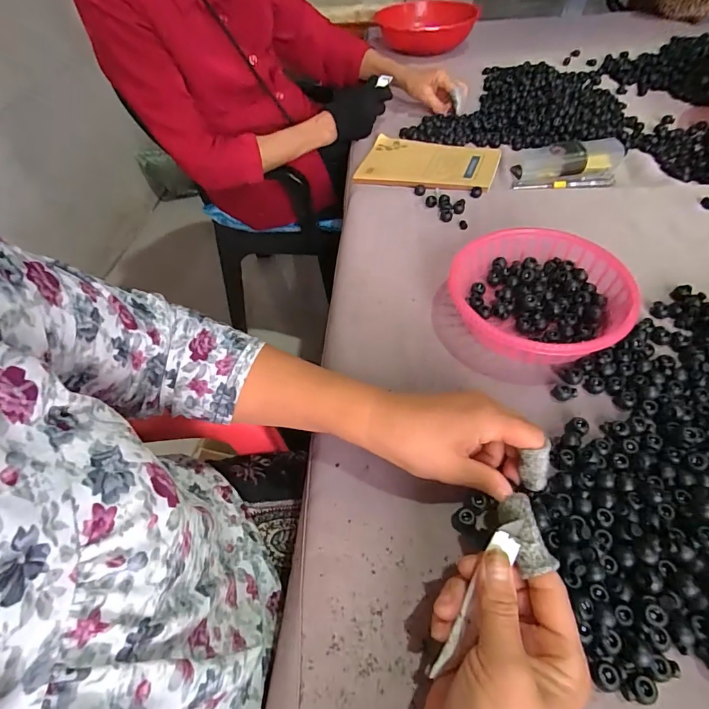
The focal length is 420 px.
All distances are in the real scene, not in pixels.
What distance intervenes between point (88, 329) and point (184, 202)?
1679mm

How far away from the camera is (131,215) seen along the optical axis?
5.623ft

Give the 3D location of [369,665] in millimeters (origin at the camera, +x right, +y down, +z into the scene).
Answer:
(10, 203, 277)

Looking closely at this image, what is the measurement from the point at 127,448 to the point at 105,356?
0.08m

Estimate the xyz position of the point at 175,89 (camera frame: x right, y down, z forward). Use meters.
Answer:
(-0.288, -0.427, 0.685)

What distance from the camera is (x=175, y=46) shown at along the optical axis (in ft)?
2.27

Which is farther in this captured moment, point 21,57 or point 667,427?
point 21,57

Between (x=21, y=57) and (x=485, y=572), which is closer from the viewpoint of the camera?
(x=485, y=572)

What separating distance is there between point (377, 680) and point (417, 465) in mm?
137

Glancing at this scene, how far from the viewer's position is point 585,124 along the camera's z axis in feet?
2.34

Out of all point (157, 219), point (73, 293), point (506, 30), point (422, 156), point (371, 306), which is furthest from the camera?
point (157, 219)

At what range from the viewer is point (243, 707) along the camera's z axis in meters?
0.28

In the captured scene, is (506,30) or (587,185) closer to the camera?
(587,185)

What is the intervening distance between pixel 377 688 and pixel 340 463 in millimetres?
152

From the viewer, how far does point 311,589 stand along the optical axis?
0.996 feet

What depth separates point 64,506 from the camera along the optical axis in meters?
0.20

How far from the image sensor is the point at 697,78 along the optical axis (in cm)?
82.1

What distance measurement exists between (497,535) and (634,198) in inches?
21.42

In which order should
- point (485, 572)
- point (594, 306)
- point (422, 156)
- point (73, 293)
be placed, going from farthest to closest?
point (422, 156) > point (594, 306) > point (73, 293) > point (485, 572)

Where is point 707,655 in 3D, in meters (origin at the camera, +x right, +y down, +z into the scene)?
(0.217, 0.186, 0.262)

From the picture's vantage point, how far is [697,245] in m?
0.52

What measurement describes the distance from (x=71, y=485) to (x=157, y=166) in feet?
5.78

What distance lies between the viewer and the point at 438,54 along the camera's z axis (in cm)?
106.2
